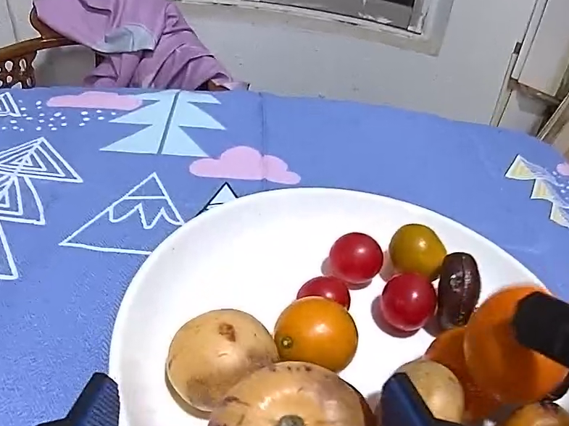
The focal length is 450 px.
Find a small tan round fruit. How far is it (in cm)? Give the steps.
Location: (217, 348)
Edge pixels: (172, 386), (258, 321)
Apparent size = sqrt((258 - 172)^2 + (386 - 321)^2) = 108 px
Real size: about 4.3 cm
Depth = focal length * real size / apparent size = 450 * 4.3 / 108 = 17.9 cm
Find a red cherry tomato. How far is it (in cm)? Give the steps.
Location: (354, 256)
Edge pixels: (332, 246), (380, 270)
Apparent size = sqrt((380 - 332)^2 + (270 - 246)^2) = 54 px
Real size: about 3.1 cm
Depth = focal length * real size / apparent size = 450 * 3.1 / 54 = 25.8 cm
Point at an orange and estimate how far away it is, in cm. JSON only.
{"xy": [515, 374], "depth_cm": 14.0}
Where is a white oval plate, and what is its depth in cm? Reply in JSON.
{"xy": [249, 253], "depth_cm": 25.0}
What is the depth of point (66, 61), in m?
1.059
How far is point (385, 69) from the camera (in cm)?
121.4
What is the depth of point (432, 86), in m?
1.247
